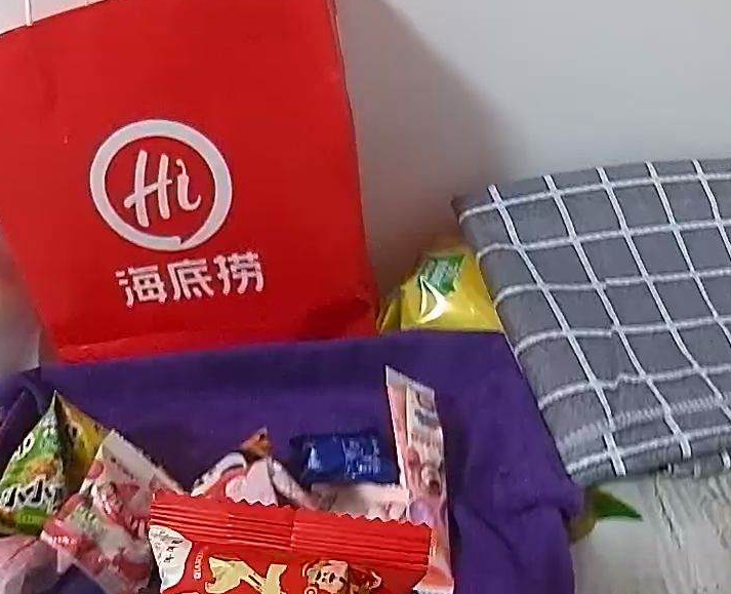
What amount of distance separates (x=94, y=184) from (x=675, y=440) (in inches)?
13.97

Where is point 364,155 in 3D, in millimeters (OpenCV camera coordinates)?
(1, -105, 458)

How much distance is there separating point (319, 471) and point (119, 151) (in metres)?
0.21

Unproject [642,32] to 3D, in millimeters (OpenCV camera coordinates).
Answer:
(208, -208, 415)

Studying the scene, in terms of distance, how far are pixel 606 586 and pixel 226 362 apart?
26.7 centimetres

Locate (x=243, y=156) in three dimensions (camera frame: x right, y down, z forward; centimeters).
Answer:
(-6.5, -8.0, 34.2)

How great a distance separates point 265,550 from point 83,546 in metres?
0.21

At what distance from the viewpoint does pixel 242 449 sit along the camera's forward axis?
0.31 m

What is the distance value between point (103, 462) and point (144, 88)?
0.666 feet

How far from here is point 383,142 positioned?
0.45m

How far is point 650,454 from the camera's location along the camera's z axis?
1.004 ft

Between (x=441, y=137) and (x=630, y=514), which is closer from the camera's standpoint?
(x=630, y=514)

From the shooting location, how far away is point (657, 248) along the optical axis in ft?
1.38

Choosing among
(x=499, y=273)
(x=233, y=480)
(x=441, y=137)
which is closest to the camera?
(x=233, y=480)

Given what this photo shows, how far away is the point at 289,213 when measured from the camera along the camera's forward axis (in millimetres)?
363

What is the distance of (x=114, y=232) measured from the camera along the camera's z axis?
363 millimetres

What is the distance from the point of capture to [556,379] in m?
0.34

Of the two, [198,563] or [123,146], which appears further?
[123,146]

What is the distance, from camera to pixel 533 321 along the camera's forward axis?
37.1cm

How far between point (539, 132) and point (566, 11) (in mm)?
97

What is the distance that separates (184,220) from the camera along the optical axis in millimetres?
360

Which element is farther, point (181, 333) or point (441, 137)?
point (441, 137)

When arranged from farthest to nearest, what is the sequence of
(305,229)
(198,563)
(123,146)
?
1. (305,229)
2. (123,146)
3. (198,563)
